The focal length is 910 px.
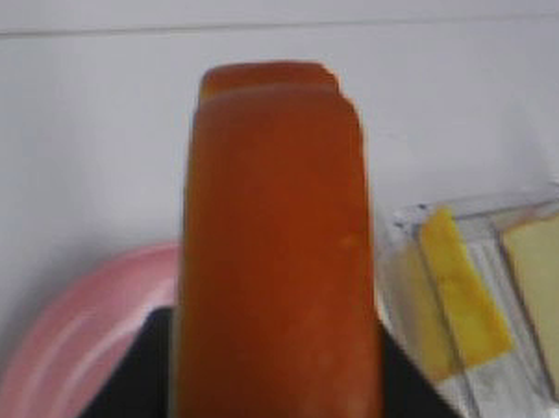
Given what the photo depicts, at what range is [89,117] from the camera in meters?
0.492

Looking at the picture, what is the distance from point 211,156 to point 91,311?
1.194 feet

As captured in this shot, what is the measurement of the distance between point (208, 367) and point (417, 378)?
2.7 cm

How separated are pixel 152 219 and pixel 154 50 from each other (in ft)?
0.345

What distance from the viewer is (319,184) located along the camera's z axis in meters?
0.086

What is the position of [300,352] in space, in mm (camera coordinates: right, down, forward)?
(2, 12, 80)

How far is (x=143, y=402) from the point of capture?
0.093m

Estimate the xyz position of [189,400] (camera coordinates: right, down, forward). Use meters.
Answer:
(-0.008, 0.017, 0.082)

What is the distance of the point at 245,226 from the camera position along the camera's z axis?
84mm

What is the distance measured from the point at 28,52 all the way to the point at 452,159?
280 mm

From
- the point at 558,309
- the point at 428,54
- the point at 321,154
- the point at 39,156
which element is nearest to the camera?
the point at 321,154

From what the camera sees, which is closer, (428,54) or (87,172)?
(87,172)

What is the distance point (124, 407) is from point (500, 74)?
0.600m

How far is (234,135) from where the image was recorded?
3.48 inches

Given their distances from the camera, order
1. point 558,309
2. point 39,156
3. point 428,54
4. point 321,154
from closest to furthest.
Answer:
point 321,154 < point 39,156 < point 558,309 < point 428,54

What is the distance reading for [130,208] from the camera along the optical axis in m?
0.484

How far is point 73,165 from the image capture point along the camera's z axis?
47.8 centimetres

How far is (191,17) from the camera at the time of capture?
54.8cm

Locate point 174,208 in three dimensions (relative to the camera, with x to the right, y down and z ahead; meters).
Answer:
(-0.057, -0.001, 0.497)

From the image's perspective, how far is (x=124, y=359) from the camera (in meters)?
0.102

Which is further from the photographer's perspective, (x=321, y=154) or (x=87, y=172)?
(x=87, y=172)

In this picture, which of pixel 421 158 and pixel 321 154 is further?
pixel 421 158
